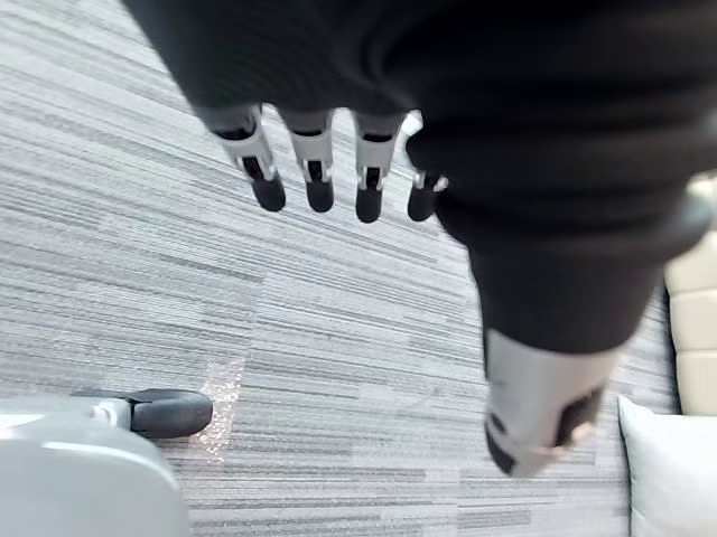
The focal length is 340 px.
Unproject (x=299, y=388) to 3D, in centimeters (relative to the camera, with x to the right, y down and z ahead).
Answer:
(-11.9, 19.3, 59.6)

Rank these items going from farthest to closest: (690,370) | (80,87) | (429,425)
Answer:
(690,370), (429,425), (80,87)

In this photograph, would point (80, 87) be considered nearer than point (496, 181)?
No

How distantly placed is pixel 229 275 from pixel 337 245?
21.1cm

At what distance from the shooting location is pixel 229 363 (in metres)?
0.548

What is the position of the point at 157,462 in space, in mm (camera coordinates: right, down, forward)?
(-67, 58, 108)

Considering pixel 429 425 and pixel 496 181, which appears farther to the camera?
pixel 429 425

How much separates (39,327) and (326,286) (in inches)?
16.23

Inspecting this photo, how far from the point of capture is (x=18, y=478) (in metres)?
0.086

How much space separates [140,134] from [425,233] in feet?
1.855

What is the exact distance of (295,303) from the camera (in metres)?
0.613

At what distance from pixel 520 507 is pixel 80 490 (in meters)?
0.942

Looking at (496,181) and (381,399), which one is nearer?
(496,181)

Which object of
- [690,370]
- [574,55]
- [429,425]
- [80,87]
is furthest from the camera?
[690,370]

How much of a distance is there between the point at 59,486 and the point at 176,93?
656 millimetres

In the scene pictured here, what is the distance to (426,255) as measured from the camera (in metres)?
0.773

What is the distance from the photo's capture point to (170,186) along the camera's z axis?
54.8 cm

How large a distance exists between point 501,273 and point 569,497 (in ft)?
3.579

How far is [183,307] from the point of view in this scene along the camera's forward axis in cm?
53.0

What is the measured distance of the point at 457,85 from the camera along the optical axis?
0.152 feet

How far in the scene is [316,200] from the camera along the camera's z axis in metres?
0.190

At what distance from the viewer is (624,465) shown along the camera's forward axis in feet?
3.177

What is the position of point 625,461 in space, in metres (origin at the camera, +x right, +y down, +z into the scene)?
(0.745, 0.524, 0.971)
